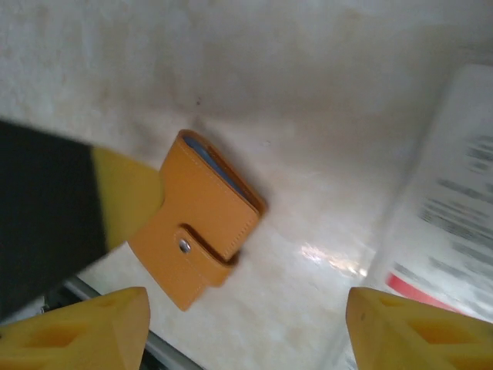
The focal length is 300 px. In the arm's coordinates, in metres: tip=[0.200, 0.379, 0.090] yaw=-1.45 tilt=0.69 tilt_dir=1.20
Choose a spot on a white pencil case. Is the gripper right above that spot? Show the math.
White pencil case: at (451, 208)
Spot straight below the gripper: (336, 238)
Error right in the picture: about 0.048 m
Error up in the picture: about 0.023 m
Picture right, in the arm's axes = (cos(yaw), sin(yaw)) = (cos(-1.45), sin(-1.45)) = (0.121, -0.993)
Picture up, in the arm's axes = (-sin(yaw), cos(yaw)) = (0.993, 0.121)
Move = error right * picture right + error up * picture up = 0.048 * (0.121, -0.993) + 0.023 * (0.993, 0.121) = (0.029, -0.045) m
Goal = tip + move = (0.200, 0.379) + (0.029, -0.045) = (0.229, 0.334) m
Length of the move = sqrt(0.029^2 + (-0.045)^2) = 0.054 m
Lined up (within 0.02 m)? 0.054 >= 0.02, so no
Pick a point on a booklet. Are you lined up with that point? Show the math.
Booklet: at (204, 220)
Spot straight below the gripper: (336, 238)
Error right in the picture: about -0.074 m
Error up in the picture: about 0.004 m
Picture right, in the arm's axes = (cos(yaw), sin(yaw)) = (cos(-1.45), sin(-1.45)) = (0.121, -0.993)
Picture up, in the arm's axes = (-sin(yaw), cos(yaw)) = (0.993, 0.121)
Move = error right * picture right + error up * picture up = -0.074 * (0.121, -0.993) + 0.004 * (0.993, 0.121) = (-0.005, 0.074) m
Goal = tip + move = (0.200, 0.379) + (-0.005, 0.074) = (0.195, 0.453) m
Length of the move = sqrt((-0.005)^2 + 0.074^2) = 0.074 m
Lined up (within 0.02 m)? 0.074 >= 0.02, so no
